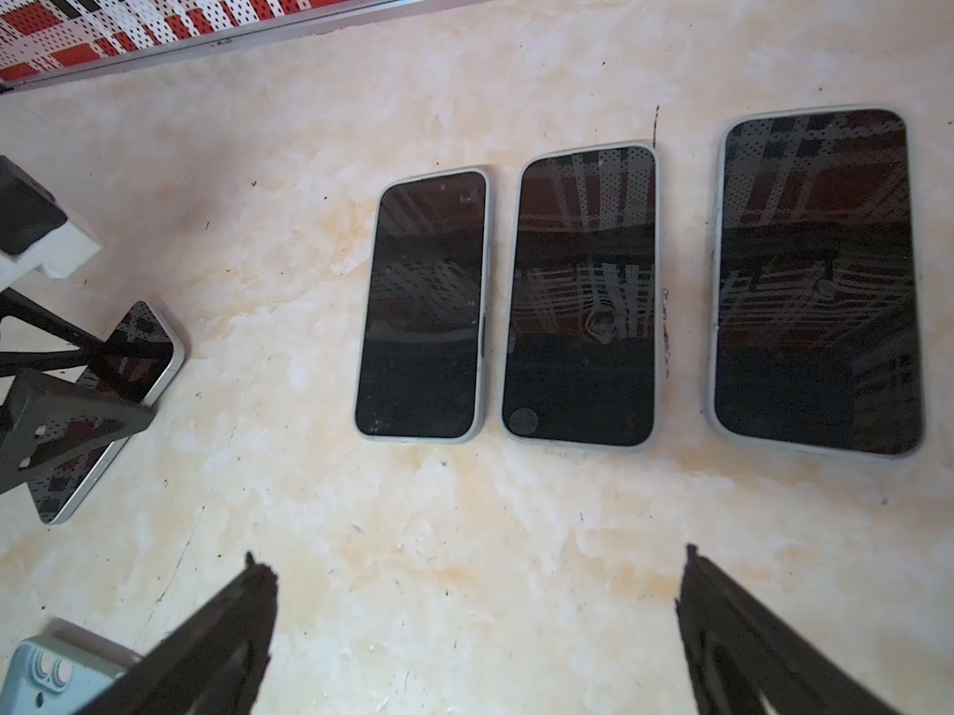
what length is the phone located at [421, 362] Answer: around 5.9 in
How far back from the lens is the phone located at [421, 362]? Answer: around 8.8 in
